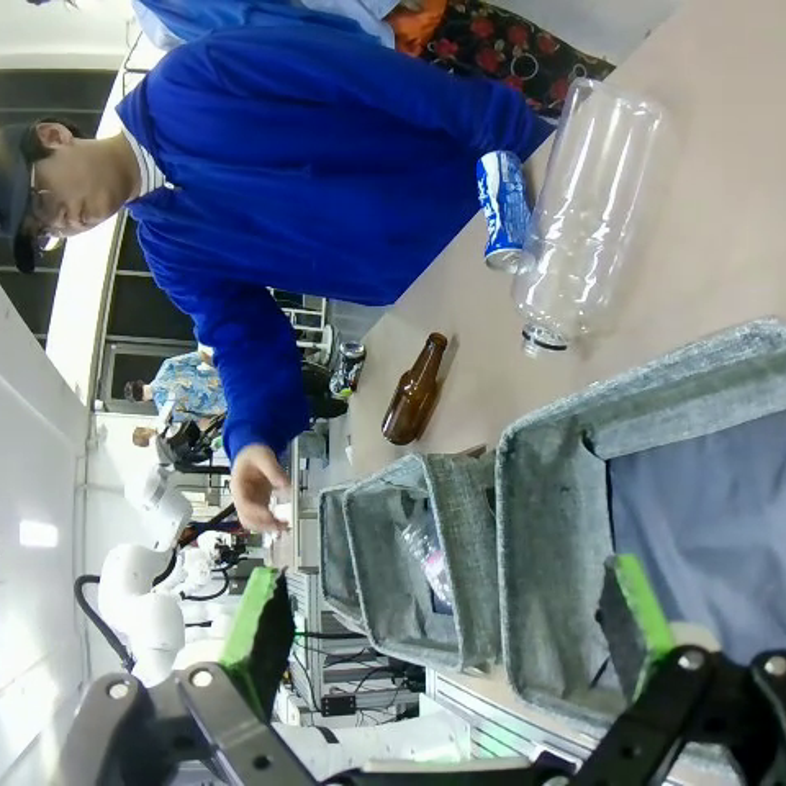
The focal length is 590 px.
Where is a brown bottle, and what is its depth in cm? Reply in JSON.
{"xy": [410, 408], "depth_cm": 82.3}
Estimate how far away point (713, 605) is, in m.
0.346
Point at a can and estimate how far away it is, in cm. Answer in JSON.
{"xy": [501, 179], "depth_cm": 58.4}
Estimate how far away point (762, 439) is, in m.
0.320
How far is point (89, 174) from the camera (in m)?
0.644
